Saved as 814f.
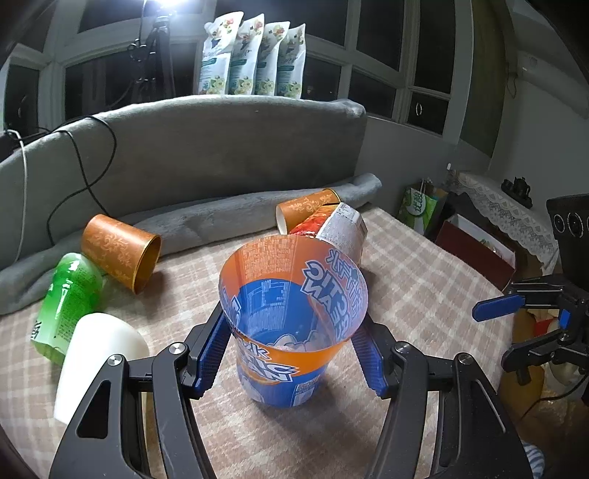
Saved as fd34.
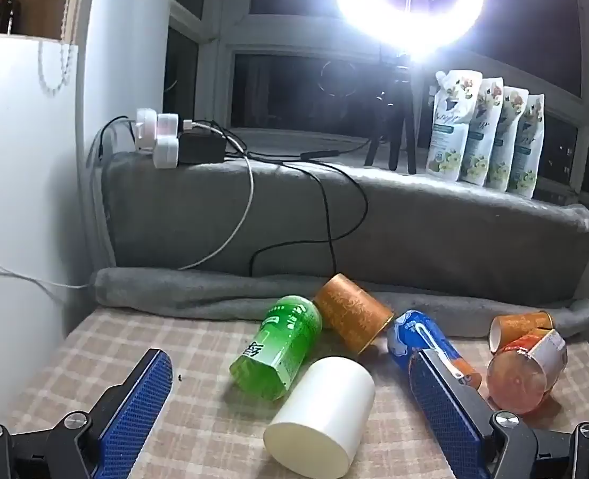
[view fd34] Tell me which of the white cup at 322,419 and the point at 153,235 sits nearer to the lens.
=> The white cup at 322,419.
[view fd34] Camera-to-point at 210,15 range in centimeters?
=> 92.9 cm.
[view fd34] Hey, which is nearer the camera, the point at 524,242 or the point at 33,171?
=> The point at 33,171.
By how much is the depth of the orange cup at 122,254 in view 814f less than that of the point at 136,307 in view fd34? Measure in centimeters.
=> 23.8 cm.
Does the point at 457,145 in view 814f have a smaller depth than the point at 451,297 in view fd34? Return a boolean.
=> False
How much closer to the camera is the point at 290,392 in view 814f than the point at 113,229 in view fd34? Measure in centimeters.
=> 34.0 cm.
